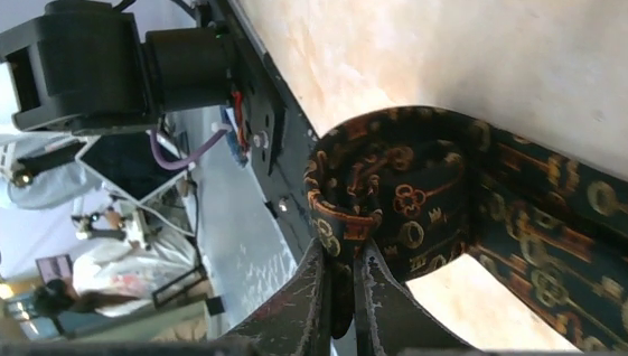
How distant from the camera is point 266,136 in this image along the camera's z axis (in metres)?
0.348

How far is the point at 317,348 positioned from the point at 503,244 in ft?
0.330

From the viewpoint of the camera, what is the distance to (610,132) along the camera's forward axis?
0.377 feet

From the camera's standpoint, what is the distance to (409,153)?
15.7cm

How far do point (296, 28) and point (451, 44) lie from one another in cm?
14.2

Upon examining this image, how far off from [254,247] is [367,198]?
35.3cm

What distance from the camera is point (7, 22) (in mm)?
625

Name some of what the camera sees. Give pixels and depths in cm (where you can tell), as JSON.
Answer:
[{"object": "tie", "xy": [602, 279]}, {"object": "counter", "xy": [615, 55], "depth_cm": 10.9}]

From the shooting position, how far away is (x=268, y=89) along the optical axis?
336 millimetres

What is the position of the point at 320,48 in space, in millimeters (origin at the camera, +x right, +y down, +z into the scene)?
(4, -70, 263)

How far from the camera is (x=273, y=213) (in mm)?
384

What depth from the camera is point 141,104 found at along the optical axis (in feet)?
1.150

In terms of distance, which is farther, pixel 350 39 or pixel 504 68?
pixel 350 39

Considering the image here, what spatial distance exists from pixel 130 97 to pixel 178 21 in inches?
9.16

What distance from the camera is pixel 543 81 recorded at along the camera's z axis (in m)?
0.131

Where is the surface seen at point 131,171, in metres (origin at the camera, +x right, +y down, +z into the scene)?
(-0.275, -0.009, 0.766)

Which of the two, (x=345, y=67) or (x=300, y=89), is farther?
(x=300, y=89)

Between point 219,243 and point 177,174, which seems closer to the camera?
point 219,243
